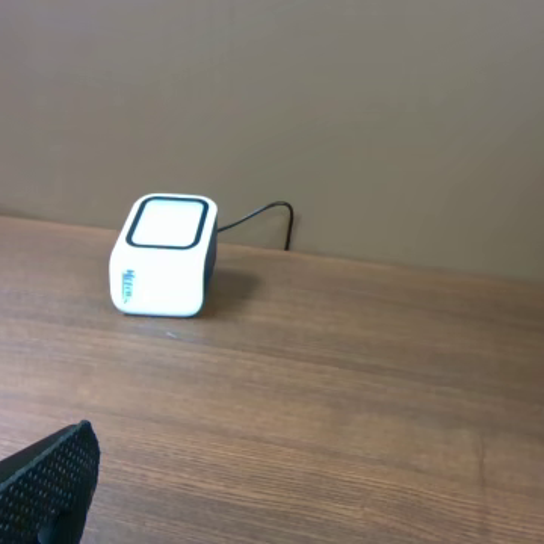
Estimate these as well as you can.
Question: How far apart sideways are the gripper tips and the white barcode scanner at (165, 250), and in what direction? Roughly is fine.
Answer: Left: 16 centimetres

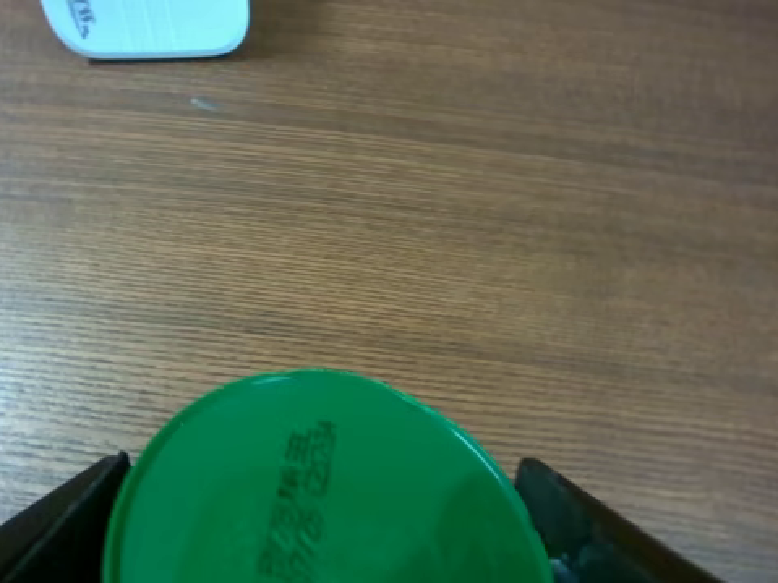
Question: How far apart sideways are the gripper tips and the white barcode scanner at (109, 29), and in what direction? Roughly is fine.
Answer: Left: 10 centimetres

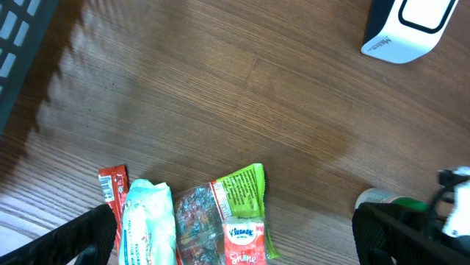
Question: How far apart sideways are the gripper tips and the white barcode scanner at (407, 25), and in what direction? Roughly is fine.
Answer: Right: 23 centimetres

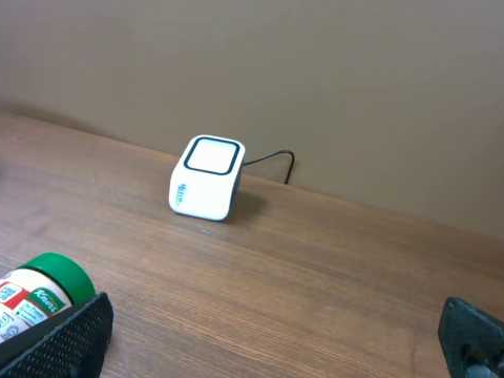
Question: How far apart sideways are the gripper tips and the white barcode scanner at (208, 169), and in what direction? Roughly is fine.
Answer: Left: 10 centimetres

